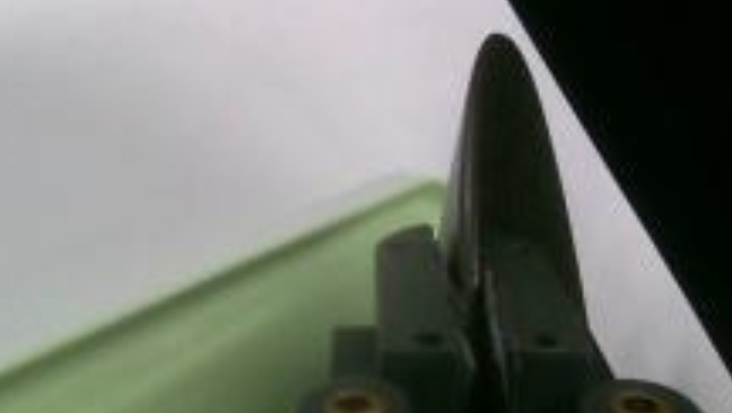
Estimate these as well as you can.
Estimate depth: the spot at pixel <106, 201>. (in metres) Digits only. 0.232
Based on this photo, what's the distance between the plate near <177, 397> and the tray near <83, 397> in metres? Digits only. 0.029
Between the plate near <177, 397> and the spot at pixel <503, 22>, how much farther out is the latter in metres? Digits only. 0.310
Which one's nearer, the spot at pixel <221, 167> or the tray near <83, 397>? tray near <83, 397>
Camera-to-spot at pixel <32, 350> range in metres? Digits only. 0.190
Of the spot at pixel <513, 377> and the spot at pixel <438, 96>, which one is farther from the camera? spot at pixel <438, 96>
